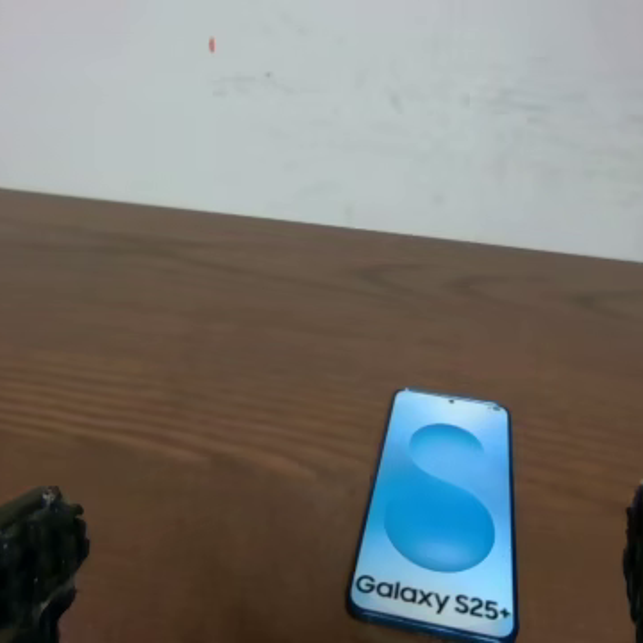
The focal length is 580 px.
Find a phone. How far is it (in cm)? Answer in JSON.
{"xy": [433, 583], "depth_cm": 26.1}
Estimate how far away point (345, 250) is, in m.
0.569
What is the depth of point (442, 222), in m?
0.602
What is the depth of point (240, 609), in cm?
25.2
